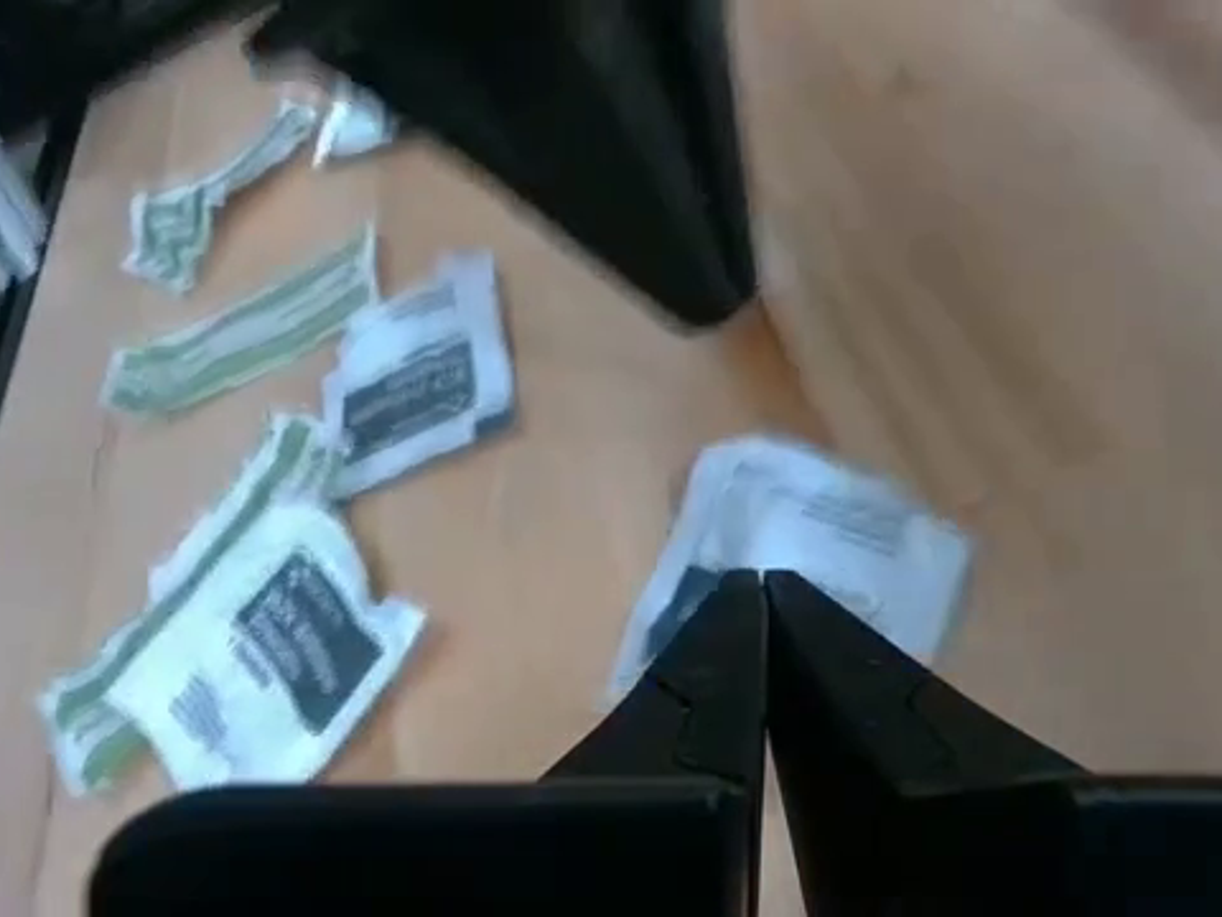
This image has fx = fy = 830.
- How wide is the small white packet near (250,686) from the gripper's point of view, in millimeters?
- 54 millimeters
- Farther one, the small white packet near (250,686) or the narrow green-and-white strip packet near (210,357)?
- the narrow green-and-white strip packet
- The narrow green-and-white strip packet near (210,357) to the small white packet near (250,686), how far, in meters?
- 0.109 meters
